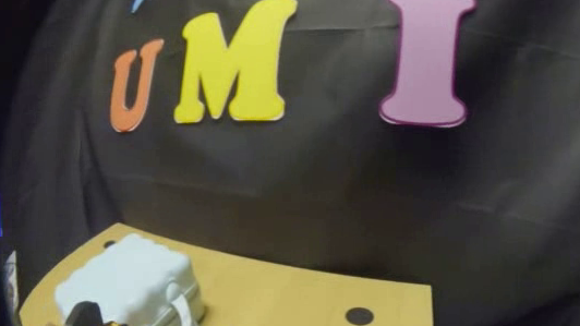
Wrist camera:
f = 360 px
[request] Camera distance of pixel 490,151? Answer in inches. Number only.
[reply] 23.8
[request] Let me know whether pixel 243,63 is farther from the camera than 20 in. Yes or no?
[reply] Yes.
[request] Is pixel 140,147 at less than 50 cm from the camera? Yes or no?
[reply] No.
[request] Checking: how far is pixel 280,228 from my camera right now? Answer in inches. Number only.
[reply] 31.4
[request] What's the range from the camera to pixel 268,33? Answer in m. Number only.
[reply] 0.742
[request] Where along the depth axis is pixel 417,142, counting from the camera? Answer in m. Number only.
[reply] 0.654
